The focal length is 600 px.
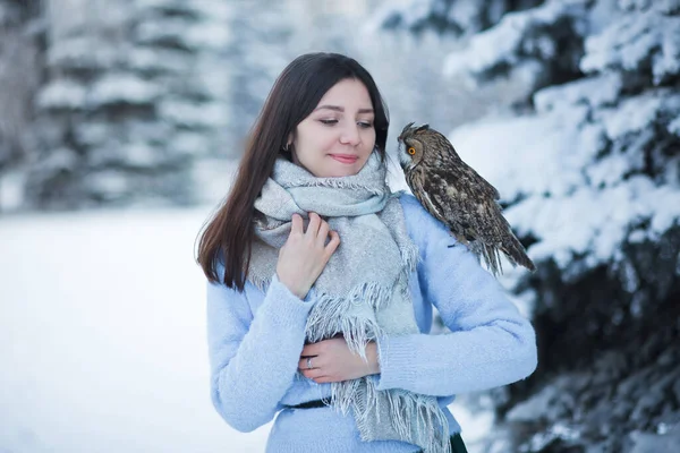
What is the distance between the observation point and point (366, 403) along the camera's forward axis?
1472 millimetres

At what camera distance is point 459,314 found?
151 cm

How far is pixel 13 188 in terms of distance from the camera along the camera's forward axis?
605 inches

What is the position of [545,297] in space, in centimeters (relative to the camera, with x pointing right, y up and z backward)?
(98, -34, -286)

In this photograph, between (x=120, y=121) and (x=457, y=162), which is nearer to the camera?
(x=457, y=162)

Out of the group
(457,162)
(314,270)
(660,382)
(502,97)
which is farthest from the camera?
(502,97)

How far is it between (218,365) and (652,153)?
6.21 ft

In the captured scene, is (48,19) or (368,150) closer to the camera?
(368,150)

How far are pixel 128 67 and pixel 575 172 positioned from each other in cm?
1475

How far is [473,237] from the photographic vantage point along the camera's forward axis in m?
1.71

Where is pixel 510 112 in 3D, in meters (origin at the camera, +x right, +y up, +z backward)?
(0.91, 0.61, -3.21)

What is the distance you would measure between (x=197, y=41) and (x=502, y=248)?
15305 mm

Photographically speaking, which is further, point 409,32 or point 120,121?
point 120,121

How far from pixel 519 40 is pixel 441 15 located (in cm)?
66

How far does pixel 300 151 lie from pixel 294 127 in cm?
7

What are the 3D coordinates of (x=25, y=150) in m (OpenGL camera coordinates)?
(-8.05, 1.96, -15.35)

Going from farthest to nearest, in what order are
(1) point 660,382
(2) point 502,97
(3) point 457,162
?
1. (2) point 502,97
2. (1) point 660,382
3. (3) point 457,162

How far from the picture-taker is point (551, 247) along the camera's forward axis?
2.39m

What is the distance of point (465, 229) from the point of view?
5.60 feet

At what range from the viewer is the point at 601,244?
232 cm

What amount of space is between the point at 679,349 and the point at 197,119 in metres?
14.6

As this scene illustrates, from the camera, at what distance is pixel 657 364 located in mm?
2498

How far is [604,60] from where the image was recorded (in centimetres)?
230
